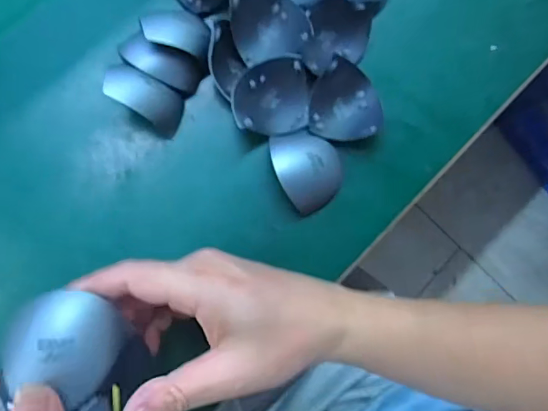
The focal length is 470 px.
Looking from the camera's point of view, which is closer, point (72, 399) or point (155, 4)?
point (72, 399)

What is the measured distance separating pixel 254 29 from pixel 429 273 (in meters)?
0.850

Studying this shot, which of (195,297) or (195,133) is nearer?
(195,297)

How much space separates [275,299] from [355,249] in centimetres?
10.7

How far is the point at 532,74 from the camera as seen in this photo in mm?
389

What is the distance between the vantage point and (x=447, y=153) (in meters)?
0.372

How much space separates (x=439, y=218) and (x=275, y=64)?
0.925m

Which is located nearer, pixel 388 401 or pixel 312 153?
pixel 312 153

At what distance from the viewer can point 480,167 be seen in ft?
3.688

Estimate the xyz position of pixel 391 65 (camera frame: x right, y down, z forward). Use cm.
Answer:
(9.4, -11.2, 37.2)

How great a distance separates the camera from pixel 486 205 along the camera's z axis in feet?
3.806

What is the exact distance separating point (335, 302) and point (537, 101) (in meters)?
0.920

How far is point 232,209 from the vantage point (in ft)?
1.164

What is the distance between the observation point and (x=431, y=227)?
3.498 ft

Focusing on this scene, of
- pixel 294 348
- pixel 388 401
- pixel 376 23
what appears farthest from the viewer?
pixel 388 401

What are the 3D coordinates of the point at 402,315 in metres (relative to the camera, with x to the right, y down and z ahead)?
(0.081, 0.069, 0.297)

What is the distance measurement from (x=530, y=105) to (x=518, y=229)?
0.969ft

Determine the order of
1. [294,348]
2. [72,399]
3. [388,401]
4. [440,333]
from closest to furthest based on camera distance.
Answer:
[72,399] < [294,348] < [440,333] < [388,401]

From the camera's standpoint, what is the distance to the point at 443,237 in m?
1.069

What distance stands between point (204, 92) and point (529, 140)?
0.948 meters

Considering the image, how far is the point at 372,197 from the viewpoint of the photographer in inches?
14.13

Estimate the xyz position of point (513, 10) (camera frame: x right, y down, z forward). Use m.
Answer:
(0.206, -0.167, 0.395)

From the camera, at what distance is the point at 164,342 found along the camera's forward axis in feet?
1.052
